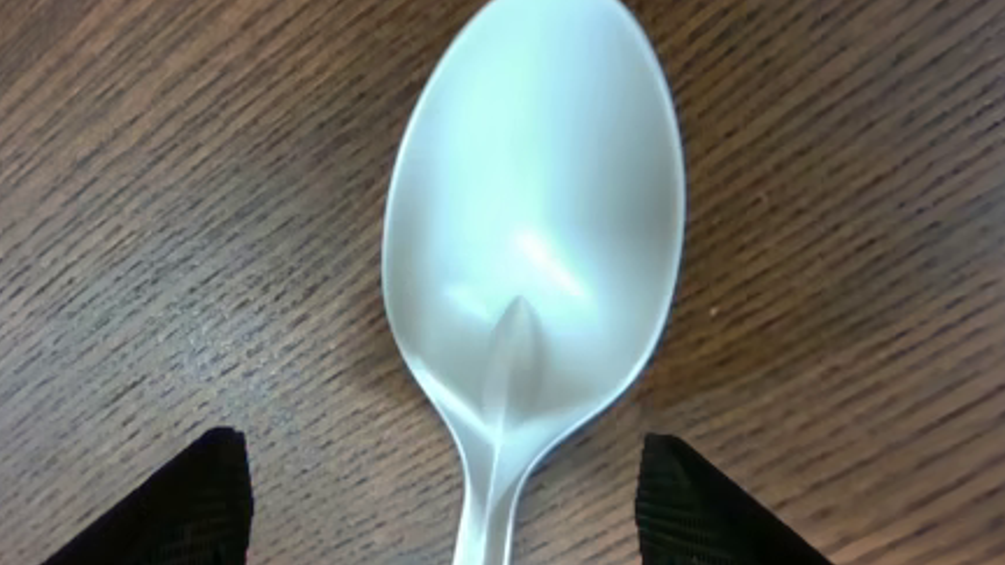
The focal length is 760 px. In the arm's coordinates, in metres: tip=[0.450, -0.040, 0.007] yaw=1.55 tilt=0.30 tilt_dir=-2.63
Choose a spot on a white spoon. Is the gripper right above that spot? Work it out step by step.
White spoon: pixel (538, 189)
Spot straight below the gripper: (450, 432)
Gap right in the image ≈ 0.011 m
Gap up in the image ≈ 0.034 m
Image right, in the arm's axes = (cos(yaw), sin(yaw)) = (cos(1.55), sin(1.55)) = (0.021, 1.000)
Image up, in the arm's axes = (-sin(yaw), cos(yaw)) = (-1.000, 0.021)
Move = gap right * image right + gap up * image up = 0.011 * (0.021, 1.000) + 0.034 * (-1.000, 0.021) = (-0.034, 0.012) m
New position = tip + move = (0.450, -0.040) + (-0.034, 0.012) = (0.416, -0.028) m
Length of the move = sqrt((-0.034)^2 + 0.012^2) = 0.036 m
Lined up (within 0.02 m)? 0.036 >= 0.02, so no
